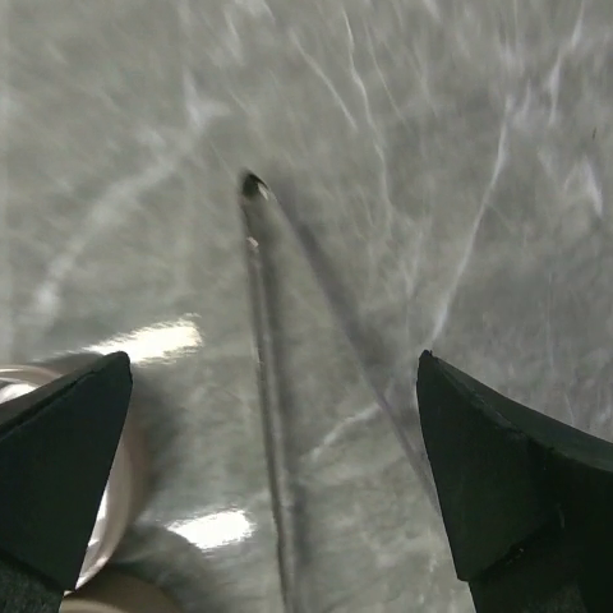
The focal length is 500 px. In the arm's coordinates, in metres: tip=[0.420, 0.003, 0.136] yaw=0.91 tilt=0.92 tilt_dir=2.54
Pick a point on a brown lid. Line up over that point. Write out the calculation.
Brown lid: pixel (113, 593)
Spot straight below the gripper: (300, 347)
Error right in the picture ≈ -0.092 m
Error up in the picture ≈ -0.122 m
Picture right, in the arm's axes = (cos(yaw), sin(yaw)) = (cos(0.91), sin(0.91)) = (0.614, 0.790)
Picture up, in the arm's axes = (-sin(yaw), cos(yaw)) = (-0.790, 0.614)
Move = error right · picture right + error up · picture up = -0.092 · (0.614, 0.790) + (-0.122) · (-0.790, 0.614) = (0.040, -0.148) m
Goal = tip + move = (0.420, 0.003) + (0.040, -0.148) = (0.460, -0.145) m
Distance to move = √(0.040² + (-0.148)²) = 0.153 m
Already lined up (within 0.02 m)? 0.153 ≥ 0.02, so no
